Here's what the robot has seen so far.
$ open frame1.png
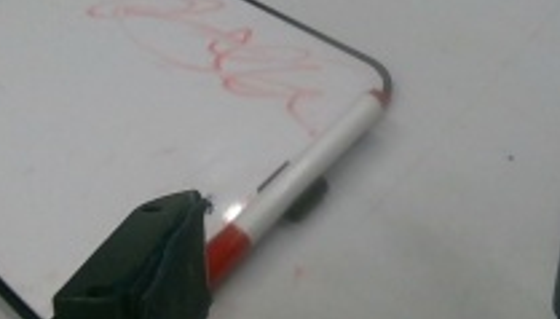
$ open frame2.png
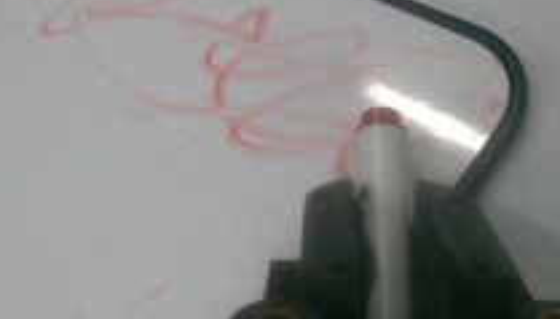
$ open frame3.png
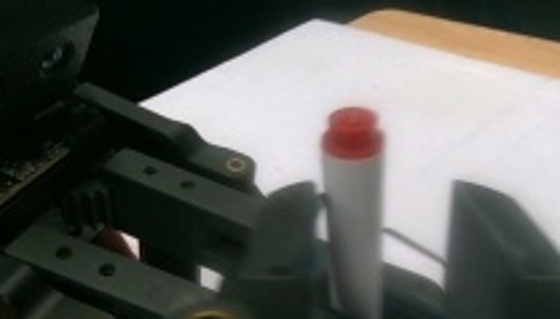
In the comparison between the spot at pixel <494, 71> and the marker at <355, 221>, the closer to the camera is the marker at <355, 221>.
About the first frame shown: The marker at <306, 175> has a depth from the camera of 20.3cm.
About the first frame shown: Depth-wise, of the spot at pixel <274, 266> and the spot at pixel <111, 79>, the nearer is the spot at pixel <274, 266>.
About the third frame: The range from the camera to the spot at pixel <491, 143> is 37.3cm.
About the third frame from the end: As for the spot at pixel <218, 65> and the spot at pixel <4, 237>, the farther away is the spot at pixel <218, 65>.
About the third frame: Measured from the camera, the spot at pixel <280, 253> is 7.6cm away.
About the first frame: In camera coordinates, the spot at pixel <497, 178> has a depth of 20.4cm.
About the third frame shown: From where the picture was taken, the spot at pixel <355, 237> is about 9.1cm away.
